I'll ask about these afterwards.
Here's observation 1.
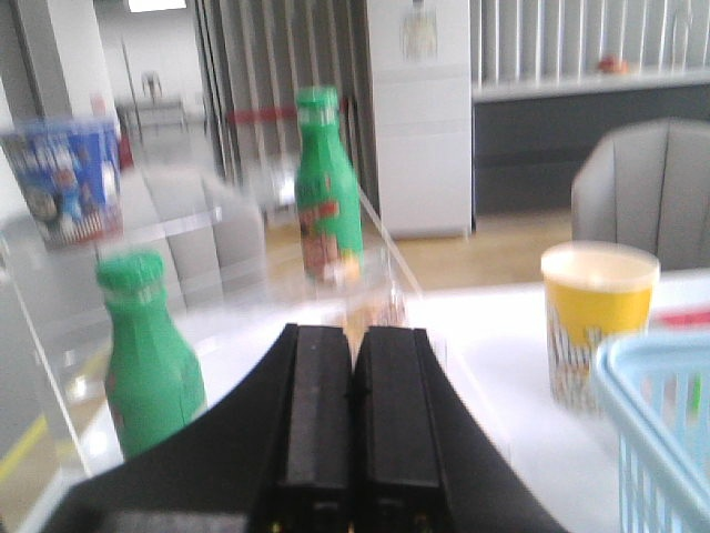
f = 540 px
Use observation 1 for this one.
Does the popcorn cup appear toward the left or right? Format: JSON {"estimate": "right"}
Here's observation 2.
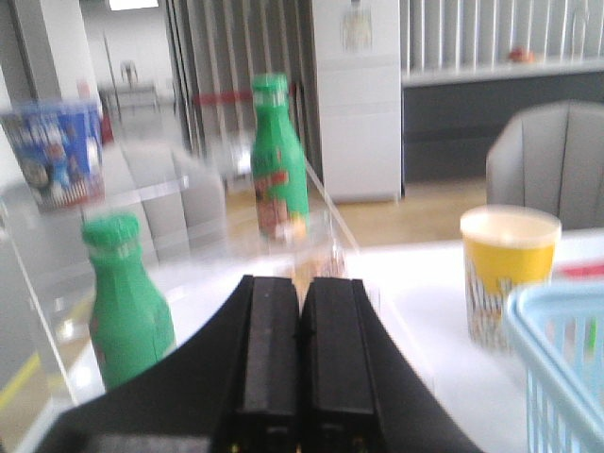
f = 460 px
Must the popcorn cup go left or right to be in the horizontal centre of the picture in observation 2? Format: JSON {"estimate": "left"}
